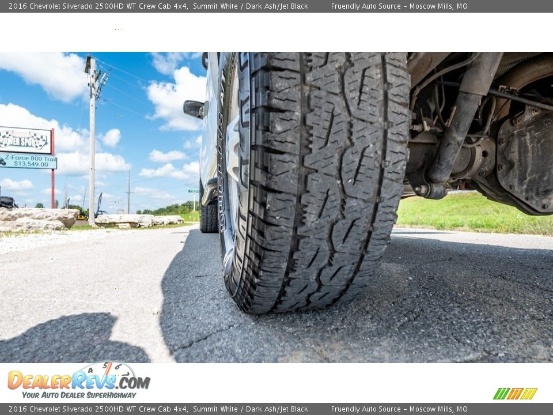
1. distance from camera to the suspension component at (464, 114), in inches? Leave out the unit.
31.5
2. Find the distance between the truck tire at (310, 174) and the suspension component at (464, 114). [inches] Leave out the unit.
18.6
